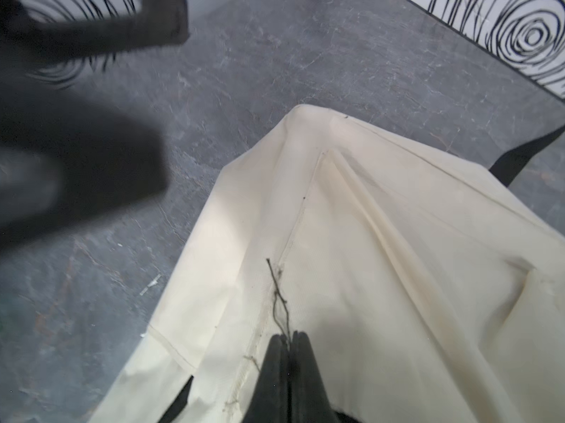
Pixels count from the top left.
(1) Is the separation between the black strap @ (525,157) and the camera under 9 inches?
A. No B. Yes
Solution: A
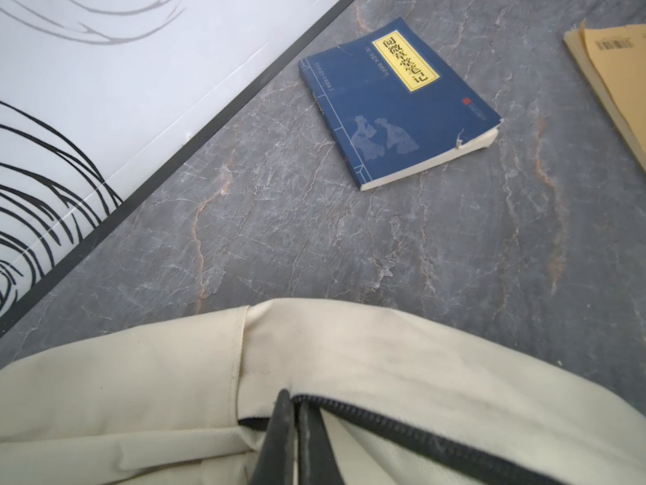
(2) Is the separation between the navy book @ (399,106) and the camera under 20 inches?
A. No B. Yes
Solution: B
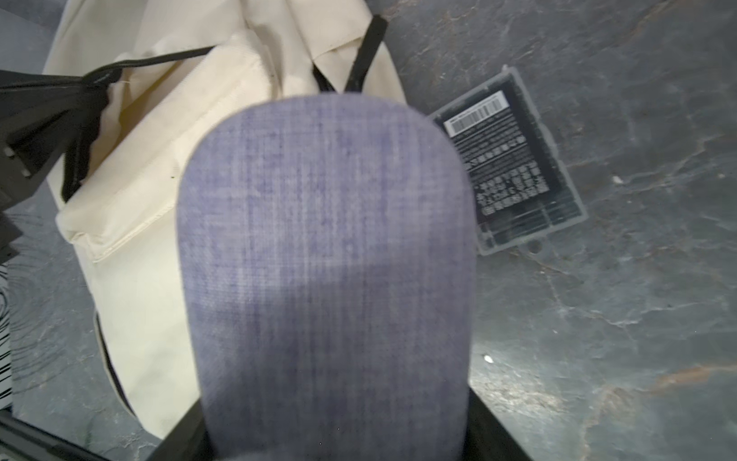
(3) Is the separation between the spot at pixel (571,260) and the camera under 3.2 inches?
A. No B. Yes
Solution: A
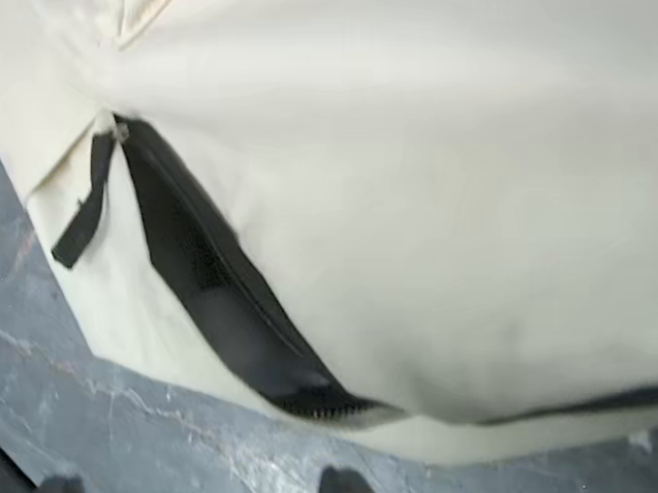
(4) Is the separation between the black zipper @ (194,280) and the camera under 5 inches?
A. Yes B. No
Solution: B
